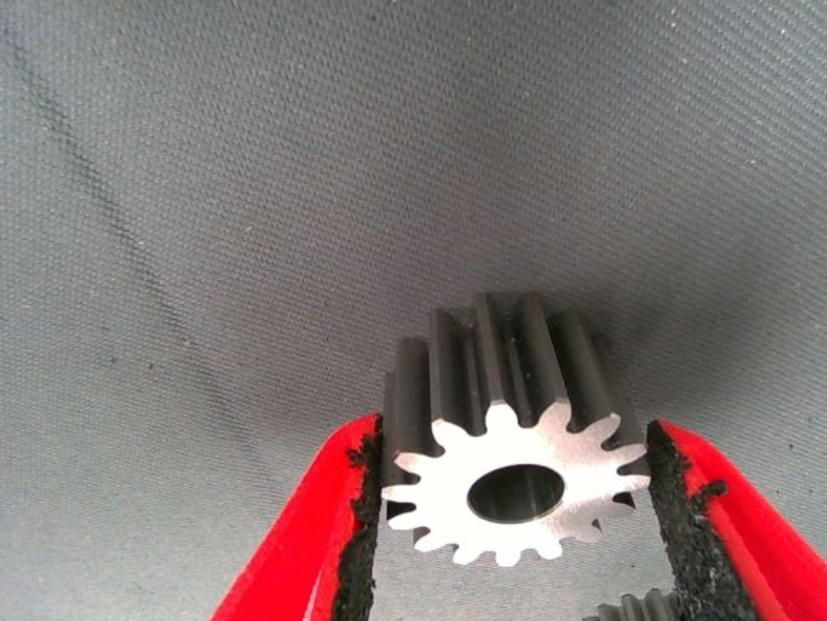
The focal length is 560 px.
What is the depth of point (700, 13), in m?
0.068
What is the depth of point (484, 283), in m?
0.089
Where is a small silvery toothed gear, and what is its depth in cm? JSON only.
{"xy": [515, 447], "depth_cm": 7.9}
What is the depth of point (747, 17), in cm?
6.9
